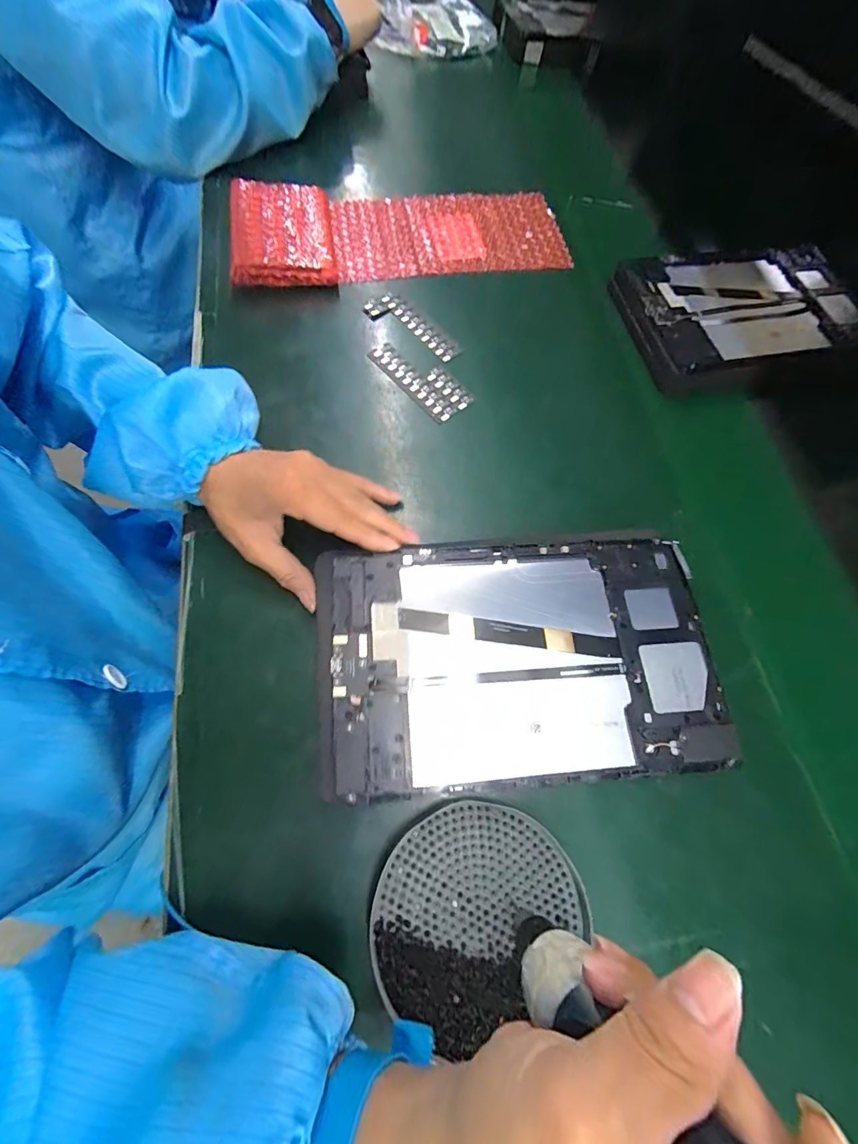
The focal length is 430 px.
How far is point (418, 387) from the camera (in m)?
0.385
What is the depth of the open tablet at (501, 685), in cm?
27.3
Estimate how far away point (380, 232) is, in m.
0.430
